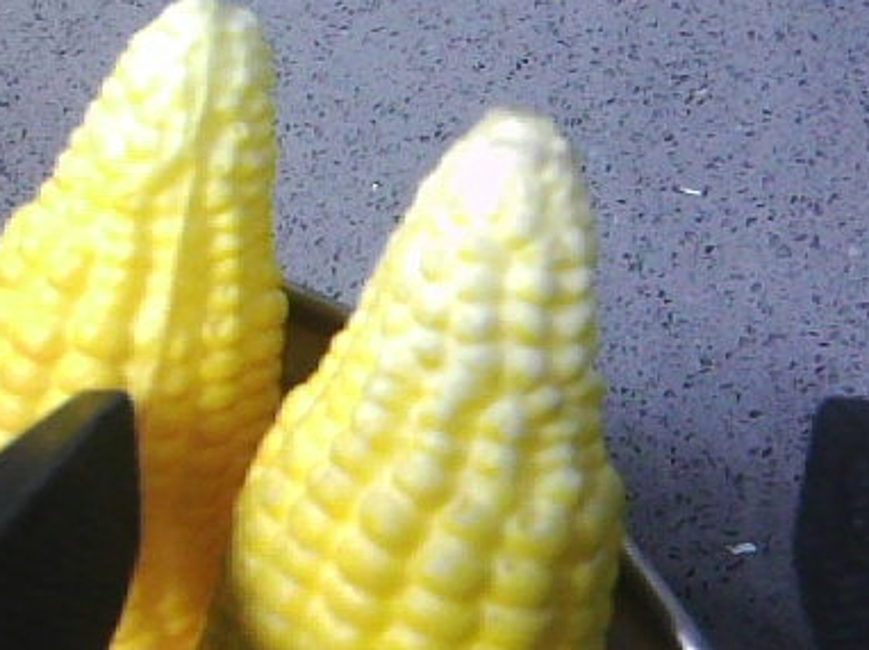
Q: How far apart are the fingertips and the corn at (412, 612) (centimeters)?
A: 2.1
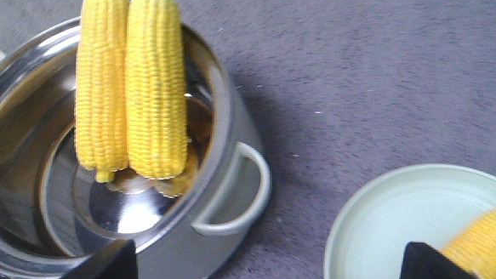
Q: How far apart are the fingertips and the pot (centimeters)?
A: 35.1
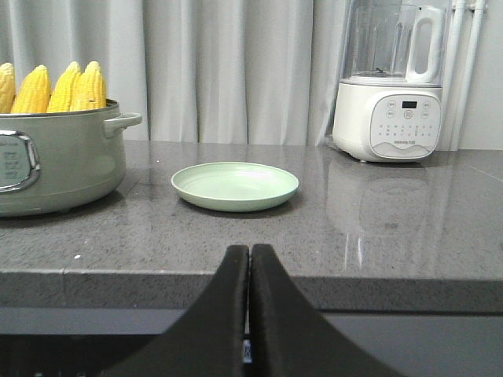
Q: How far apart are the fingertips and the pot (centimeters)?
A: 43.3
